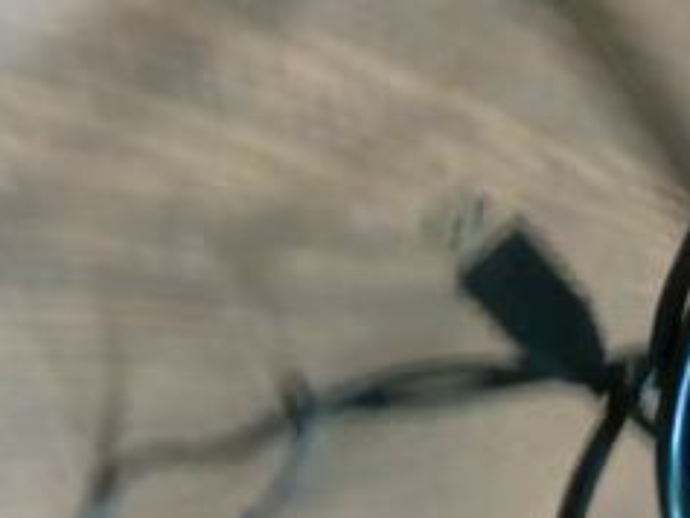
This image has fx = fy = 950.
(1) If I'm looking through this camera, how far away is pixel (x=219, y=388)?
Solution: 32.3cm
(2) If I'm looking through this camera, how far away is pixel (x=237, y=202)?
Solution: 29.5cm
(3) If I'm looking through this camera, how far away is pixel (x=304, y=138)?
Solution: 30.3cm
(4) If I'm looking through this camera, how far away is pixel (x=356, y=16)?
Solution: 29.6cm
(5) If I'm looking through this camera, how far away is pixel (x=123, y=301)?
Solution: 28.1cm
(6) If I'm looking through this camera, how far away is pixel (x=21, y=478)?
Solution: 28.2cm
